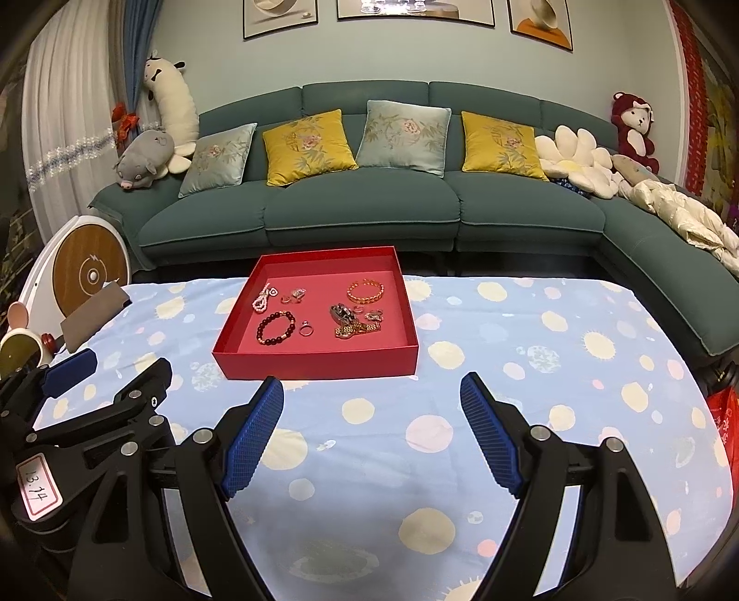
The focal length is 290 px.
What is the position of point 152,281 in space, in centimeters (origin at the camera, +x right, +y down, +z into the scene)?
(-125.2, -10.8, 128.7)

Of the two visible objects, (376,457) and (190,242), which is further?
(190,242)

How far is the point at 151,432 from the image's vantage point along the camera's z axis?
0.08 metres

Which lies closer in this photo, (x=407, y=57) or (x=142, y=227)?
(x=142, y=227)

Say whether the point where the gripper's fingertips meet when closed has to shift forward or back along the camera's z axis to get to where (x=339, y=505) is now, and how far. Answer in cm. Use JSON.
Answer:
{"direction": "forward", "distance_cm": 7.6}

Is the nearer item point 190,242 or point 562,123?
point 190,242

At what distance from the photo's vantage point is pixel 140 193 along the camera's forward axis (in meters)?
0.99

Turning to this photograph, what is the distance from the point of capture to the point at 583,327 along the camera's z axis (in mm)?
362

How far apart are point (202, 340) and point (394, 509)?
1.173 feet

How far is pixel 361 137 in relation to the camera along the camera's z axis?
125.6 centimetres

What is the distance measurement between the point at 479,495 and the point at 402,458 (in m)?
0.09

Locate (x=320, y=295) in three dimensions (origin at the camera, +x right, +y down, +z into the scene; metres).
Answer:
(-0.080, -0.007, 0.462)

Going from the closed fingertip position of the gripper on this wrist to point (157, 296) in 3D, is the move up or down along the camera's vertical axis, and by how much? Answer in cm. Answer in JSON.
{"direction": "up", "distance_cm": 4.4}

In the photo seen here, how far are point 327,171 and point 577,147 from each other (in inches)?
54.12

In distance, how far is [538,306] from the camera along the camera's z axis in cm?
41.0

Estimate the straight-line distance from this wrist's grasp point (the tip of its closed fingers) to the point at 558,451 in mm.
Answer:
87

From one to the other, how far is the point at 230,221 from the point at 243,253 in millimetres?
158

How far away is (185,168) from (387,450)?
5.507ft

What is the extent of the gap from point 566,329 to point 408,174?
0.94 metres

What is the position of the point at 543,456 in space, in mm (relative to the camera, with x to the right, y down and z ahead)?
(50, 45, 62)

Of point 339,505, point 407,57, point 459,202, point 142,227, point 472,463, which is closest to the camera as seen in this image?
point 339,505

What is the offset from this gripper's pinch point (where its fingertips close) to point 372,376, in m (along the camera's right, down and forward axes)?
(0.001, 0.052, 0.194)

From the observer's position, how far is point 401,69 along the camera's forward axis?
4.016ft

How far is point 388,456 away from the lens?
24.5 centimetres

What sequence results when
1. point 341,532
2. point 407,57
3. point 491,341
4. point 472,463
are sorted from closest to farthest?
point 341,532 → point 472,463 → point 491,341 → point 407,57

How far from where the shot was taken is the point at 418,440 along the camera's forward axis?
0.26m

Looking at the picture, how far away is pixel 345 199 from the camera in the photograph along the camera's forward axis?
37.59 inches
